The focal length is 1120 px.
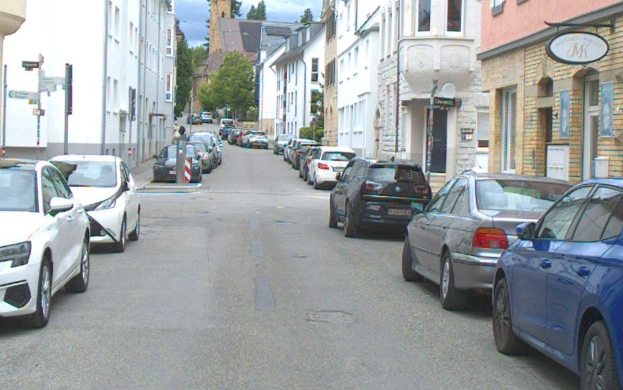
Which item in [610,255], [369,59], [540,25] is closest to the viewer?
[610,255]

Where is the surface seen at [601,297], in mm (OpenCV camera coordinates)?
(1774, 599, 6938)

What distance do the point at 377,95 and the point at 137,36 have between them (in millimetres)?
12129

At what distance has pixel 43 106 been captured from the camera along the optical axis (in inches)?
1585

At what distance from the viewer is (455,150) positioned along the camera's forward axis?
40.3 meters

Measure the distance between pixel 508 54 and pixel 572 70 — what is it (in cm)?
510

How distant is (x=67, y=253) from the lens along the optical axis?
10964mm

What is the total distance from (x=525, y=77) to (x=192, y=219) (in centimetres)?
805

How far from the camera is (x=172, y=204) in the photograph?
99.4 ft

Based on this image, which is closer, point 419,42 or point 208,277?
point 208,277

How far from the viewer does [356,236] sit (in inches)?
875

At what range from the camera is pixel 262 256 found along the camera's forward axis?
1713 centimetres

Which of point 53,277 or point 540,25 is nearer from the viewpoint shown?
point 53,277

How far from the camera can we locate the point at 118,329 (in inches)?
392

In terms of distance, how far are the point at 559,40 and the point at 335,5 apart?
54.9 meters

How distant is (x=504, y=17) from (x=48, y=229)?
59.0 feet

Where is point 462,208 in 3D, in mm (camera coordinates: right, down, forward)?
(1626, 130, 12137)

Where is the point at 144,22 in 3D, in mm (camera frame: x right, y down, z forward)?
(-8721, -8582, 58324)

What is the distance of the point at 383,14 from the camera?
51198 mm

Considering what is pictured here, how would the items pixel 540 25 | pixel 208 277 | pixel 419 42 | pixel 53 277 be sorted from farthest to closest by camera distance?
pixel 419 42, pixel 540 25, pixel 208 277, pixel 53 277

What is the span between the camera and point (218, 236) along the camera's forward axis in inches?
827

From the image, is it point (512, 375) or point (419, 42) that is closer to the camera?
point (512, 375)

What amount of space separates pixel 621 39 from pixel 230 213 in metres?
12.7
